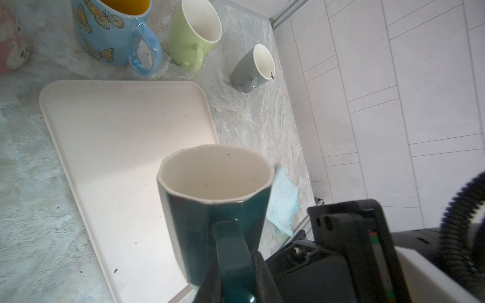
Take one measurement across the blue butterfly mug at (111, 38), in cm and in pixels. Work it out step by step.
Real span ≈ 12.0 cm
Edge pixels: (78, 38), (156, 38)
Apparent span = 156 - 78 = 78 px
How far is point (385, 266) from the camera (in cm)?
8.5
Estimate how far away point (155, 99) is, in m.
0.333
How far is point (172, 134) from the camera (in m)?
0.348
